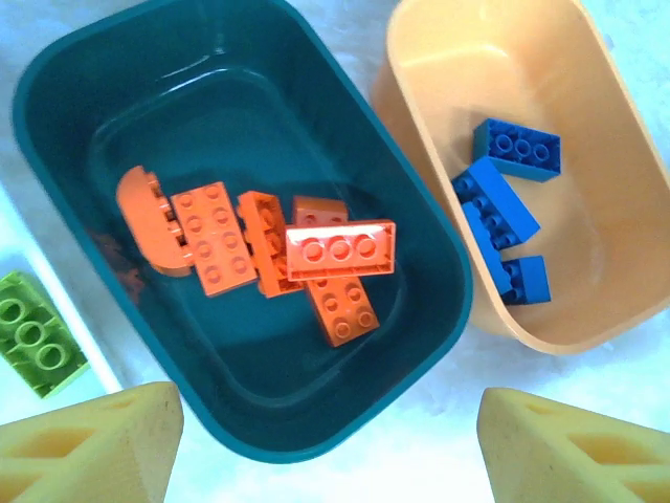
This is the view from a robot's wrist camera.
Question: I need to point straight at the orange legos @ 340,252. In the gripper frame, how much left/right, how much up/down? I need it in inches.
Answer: To center the orange legos @ 340,252 on the tool axis, the gripper moves 0.2 inches to the right and 1.4 inches down.

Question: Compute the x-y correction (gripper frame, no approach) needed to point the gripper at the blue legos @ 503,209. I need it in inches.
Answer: To center the blue legos @ 503,209 on the tool axis, the gripper moves 4.6 inches to the right and 0.9 inches down.

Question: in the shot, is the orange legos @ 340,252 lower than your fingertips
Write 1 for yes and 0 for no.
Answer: 0.

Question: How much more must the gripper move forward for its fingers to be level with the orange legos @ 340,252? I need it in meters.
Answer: Looks like 0.153 meters.

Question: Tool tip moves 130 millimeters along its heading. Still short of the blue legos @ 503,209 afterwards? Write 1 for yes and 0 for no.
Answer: 1

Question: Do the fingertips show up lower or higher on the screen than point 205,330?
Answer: The fingertips are lower in the photo.

